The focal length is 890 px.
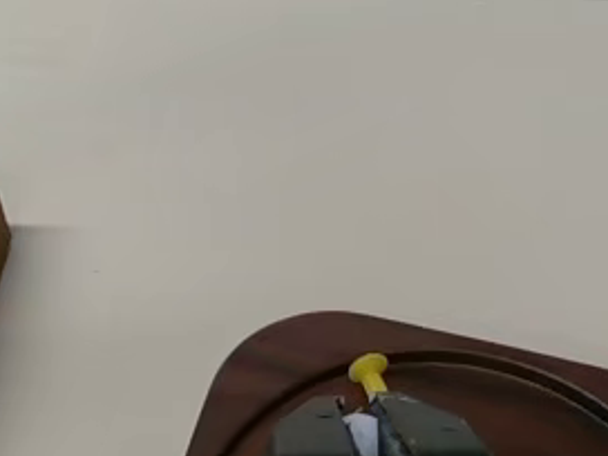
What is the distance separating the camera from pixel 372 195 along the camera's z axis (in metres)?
0.188

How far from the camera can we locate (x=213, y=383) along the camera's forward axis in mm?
144

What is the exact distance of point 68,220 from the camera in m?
0.178

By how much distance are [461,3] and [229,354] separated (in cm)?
12.9

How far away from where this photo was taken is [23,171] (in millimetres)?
187

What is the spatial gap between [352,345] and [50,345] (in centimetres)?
5.4

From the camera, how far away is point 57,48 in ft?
0.712

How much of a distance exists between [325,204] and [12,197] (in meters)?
0.064

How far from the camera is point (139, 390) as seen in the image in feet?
0.494

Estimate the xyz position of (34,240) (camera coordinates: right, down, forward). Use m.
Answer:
(-0.053, 0.003, 0.173)

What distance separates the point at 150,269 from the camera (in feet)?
0.558

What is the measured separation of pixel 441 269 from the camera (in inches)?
6.86

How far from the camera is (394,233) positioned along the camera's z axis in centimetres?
18.1

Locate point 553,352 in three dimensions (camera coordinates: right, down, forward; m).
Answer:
(0.045, 0.023, 0.162)

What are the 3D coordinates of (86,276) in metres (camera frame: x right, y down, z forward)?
(-0.042, 0.009, 0.168)
